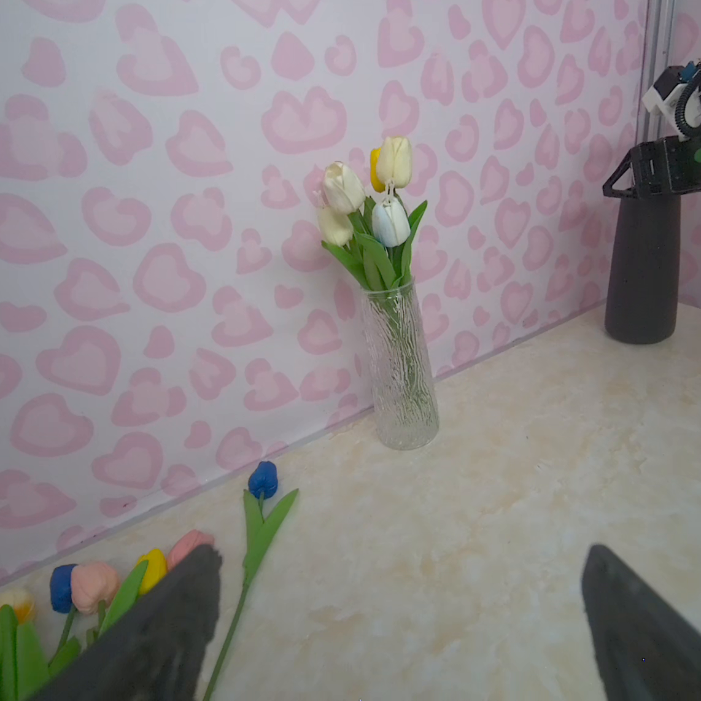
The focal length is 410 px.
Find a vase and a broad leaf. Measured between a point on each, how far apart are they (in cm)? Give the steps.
Vase: pixel (401, 390), depth ≈ 49.7 cm
Broad leaf: pixel (262, 538), depth ≈ 43.0 cm
Offset across the image ≈ 19.9 cm
Depth offset = 49.7 − 43.0 = 6.7 cm
Distance = √(offset across the image² + depth offset²) = √(19.9² + 6.7²) = 21.0 cm
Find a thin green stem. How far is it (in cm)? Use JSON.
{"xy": [246, 584], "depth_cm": 39.2}
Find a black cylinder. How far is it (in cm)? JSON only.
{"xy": [647, 247], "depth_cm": 58.2}
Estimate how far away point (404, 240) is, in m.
0.389
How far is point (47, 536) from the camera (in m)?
0.482
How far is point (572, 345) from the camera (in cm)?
67.6
